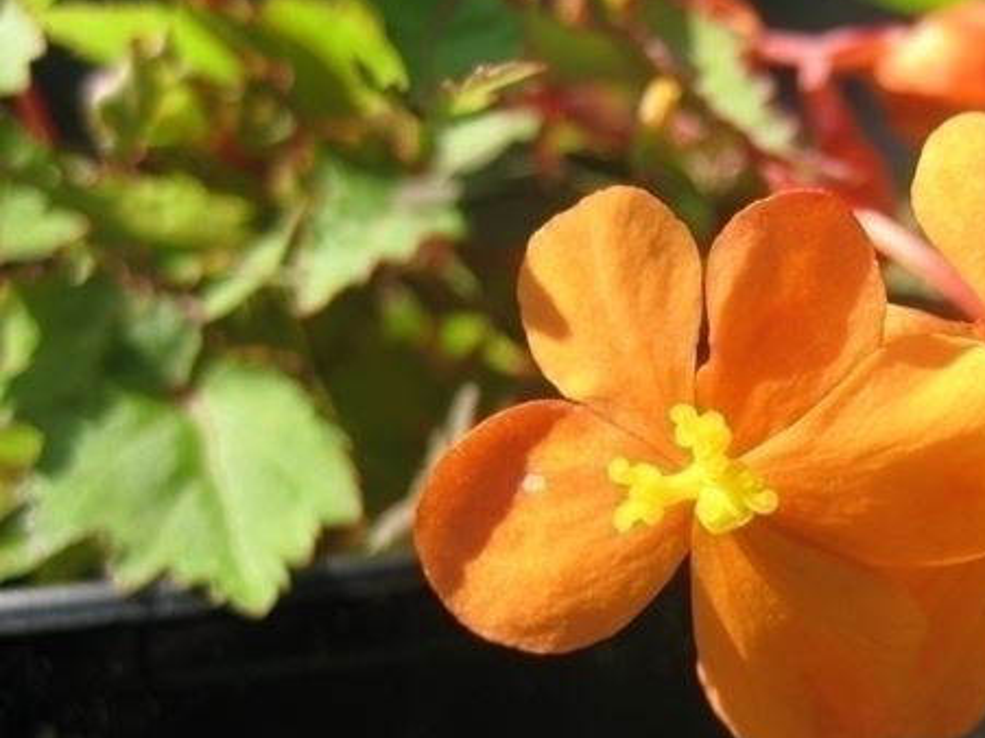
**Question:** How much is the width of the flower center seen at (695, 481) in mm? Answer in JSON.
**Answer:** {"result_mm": 12}

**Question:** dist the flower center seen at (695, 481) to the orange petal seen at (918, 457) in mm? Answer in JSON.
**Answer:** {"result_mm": 18}

